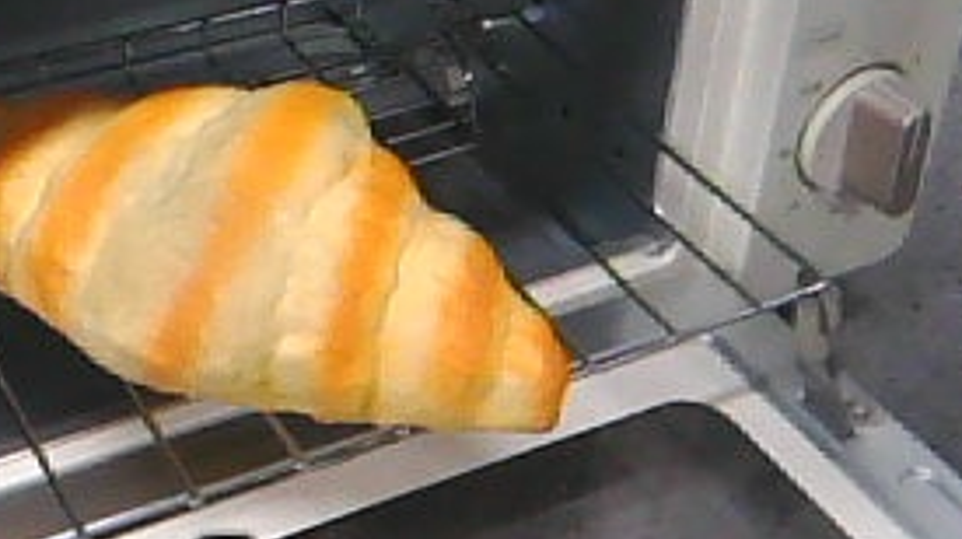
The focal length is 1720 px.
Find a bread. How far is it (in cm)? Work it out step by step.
Location: (222, 239)
Edge pixels: (200, 397), (253, 94)
Apparent size = sqrt((253 - 200)^2 + (397 - 94)^2) = 308 px
Actual size: about 6.2 cm
Depth = focal length * actual size / apparent size = 1720 * 6.2 / 308 = 34.6 cm
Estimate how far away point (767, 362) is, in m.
0.417
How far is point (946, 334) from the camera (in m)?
0.489
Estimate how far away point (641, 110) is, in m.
0.449
